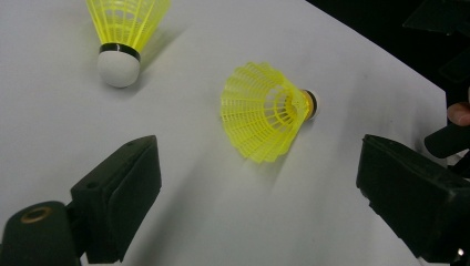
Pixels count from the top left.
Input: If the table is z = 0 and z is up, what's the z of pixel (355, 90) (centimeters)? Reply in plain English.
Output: Measured up from the table, pixel (355, 90) is at 0.0 cm.
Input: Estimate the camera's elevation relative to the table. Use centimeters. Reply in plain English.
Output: The camera is 14.7 cm above the table.
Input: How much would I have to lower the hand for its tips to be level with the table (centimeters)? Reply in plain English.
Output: The fingertips are 5.6 cm off the table.
